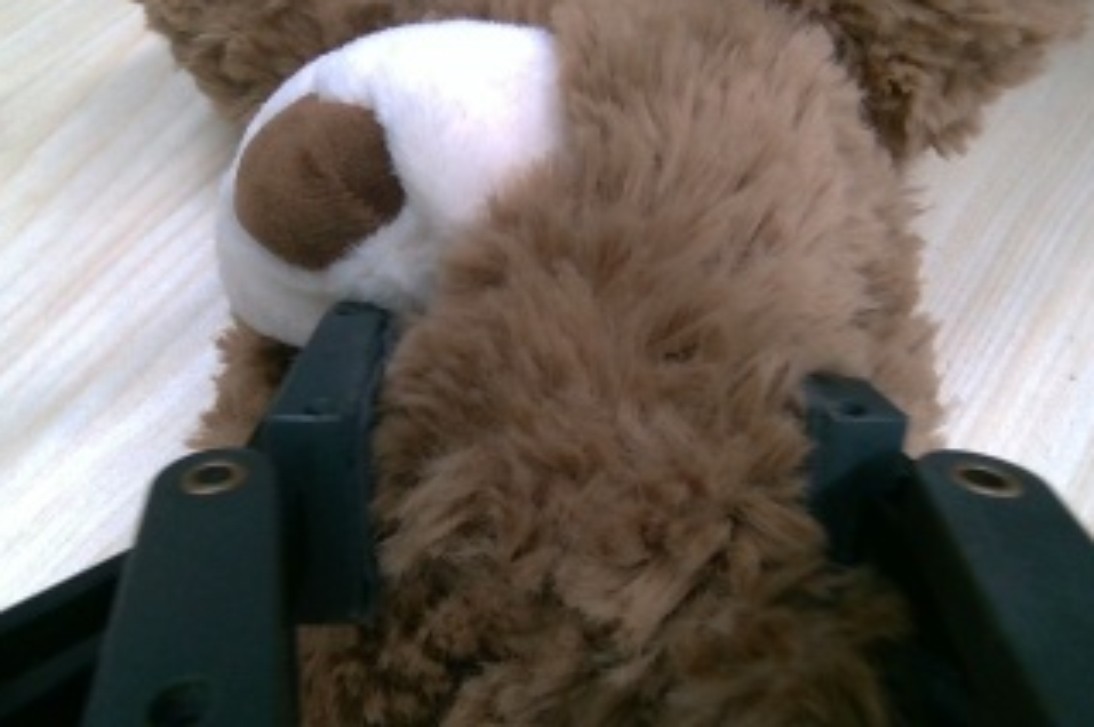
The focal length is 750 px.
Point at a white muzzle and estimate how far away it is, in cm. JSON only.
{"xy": [413, 125], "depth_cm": 9.5}
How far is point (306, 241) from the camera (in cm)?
10.0
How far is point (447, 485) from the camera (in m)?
0.080
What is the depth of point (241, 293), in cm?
11.8
